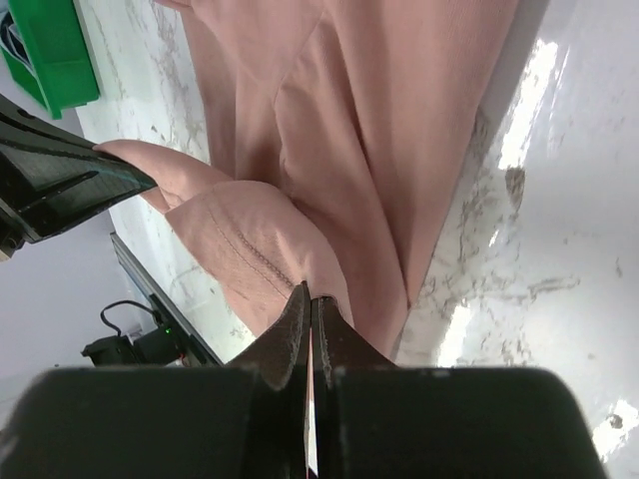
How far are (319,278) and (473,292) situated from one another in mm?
72

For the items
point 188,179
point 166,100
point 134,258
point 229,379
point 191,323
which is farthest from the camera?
point 134,258

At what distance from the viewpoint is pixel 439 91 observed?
0.139 meters

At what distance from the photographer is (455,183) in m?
0.156

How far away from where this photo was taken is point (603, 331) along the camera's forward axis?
13.4 cm

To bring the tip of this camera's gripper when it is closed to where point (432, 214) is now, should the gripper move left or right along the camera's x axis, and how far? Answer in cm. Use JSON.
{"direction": "right", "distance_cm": 5.1}

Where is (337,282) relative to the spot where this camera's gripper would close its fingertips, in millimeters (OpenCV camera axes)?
(10, -5, 0)

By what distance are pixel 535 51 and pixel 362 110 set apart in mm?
66

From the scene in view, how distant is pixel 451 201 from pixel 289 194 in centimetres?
8.4

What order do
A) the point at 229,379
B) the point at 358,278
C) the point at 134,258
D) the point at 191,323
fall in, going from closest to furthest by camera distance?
the point at 229,379 → the point at 358,278 → the point at 191,323 → the point at 134,258

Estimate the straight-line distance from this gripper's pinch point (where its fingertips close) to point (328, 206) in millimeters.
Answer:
56

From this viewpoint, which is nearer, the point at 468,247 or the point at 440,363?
the point at 468,247

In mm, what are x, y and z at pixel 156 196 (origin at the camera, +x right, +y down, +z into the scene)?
(-106, -29, 255)

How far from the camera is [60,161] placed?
22.9 centimetres

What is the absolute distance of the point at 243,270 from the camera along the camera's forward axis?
18.5 centimetres

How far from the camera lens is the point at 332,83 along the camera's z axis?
0.562 ft

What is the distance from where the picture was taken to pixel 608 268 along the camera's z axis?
0.411ft

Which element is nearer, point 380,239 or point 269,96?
point 380,239

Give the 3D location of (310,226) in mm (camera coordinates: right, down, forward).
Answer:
(-3, -6, 171)

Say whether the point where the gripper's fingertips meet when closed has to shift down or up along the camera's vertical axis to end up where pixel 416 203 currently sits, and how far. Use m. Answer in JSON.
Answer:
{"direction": "up", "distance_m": 0.037}

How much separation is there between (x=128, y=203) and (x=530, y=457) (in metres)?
0.656

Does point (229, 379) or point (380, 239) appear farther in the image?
point (380, 239)

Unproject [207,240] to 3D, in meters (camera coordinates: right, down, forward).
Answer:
(-0.052, 0.000, 0.185)

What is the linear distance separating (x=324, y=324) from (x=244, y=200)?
96mm

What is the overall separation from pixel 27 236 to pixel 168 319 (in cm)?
44.2

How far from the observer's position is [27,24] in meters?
0.412

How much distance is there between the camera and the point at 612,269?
12.4 cm
